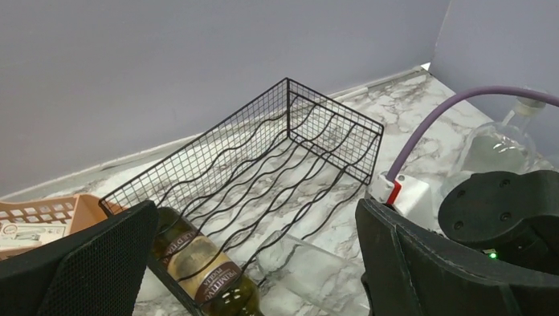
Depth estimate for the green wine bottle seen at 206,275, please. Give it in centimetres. 42.9
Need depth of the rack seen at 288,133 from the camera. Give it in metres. 0.732
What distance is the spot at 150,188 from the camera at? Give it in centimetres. 64.1
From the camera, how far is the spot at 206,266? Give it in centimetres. 43.7
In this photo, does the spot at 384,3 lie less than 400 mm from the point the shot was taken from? No.
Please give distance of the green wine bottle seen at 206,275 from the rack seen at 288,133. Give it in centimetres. 37.8
